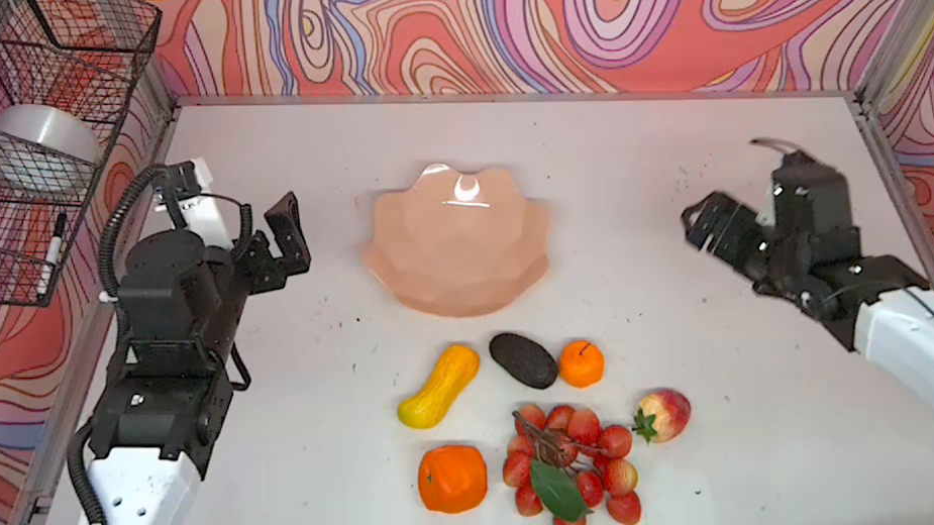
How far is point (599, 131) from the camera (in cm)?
124.8
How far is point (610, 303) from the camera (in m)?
0.998
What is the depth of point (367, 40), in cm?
119.5
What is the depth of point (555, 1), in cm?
115.4
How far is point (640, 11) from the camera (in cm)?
116.7
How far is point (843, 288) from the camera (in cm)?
60.7
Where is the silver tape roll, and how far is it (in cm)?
(53, 123), 76.2 cm
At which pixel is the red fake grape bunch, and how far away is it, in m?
(564, 461), 0.822 m
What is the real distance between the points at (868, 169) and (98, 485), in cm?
110.6
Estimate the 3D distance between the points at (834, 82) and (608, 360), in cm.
69.7
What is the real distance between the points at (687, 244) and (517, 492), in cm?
32.8
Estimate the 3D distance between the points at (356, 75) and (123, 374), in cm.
74.8
